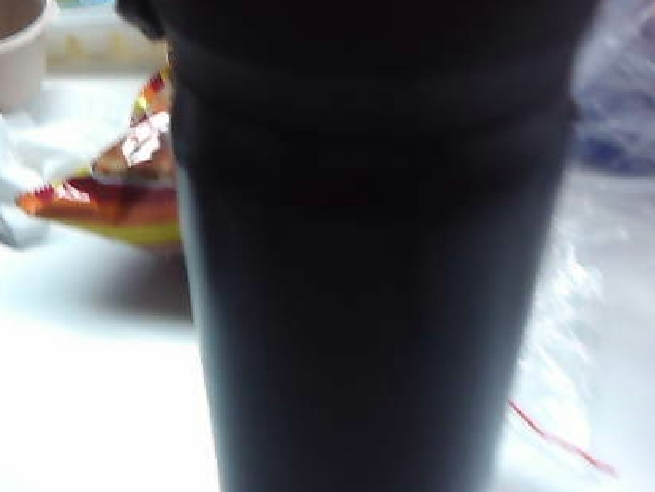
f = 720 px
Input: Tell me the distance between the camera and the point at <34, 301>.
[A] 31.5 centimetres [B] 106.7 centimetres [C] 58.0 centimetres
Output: A
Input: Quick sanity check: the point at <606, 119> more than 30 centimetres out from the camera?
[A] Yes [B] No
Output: A
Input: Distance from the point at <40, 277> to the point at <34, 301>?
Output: 1.6 centimetres
